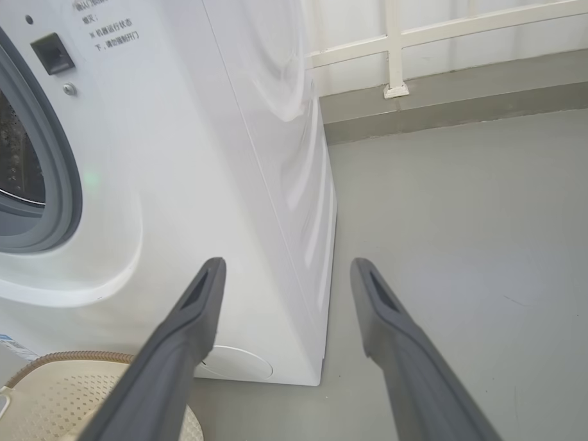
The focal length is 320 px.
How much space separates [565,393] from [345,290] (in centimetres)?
28.9

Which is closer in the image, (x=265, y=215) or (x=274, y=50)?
(x=265, y=215)

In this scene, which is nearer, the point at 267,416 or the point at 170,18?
the point at 170,18

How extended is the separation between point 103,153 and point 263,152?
11.6 cm

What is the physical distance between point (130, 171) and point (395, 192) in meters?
0.573

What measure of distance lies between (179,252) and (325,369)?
0.294 metres

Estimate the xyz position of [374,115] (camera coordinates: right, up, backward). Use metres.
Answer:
(0.208, 0.271, -0.828)

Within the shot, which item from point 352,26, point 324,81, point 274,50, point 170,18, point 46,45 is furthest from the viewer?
point 324,81

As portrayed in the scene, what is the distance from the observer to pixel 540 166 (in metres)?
0.638

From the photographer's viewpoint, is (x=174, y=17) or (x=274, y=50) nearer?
(x=174, y=17)

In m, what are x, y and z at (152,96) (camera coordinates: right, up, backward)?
(-0.076, 0.067, -0.165)

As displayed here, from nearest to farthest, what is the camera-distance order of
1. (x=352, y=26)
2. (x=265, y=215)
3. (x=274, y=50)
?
(x=265, y=215), (x=274, y=50), (x=352, y=26)

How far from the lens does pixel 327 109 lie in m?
0.907

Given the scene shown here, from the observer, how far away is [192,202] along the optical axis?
210 mm

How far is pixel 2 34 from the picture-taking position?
0.174 meters

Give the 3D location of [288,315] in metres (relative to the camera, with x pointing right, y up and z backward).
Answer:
(-0.005, -0.088, -0.297)

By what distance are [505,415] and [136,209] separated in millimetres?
434

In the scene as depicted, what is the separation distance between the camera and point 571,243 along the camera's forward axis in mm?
499

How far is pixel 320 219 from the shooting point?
0.476 meters

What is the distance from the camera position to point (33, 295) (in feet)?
1.202

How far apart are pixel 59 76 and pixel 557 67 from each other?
1062mm

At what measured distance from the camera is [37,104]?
0.199 m

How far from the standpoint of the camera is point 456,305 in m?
0.469
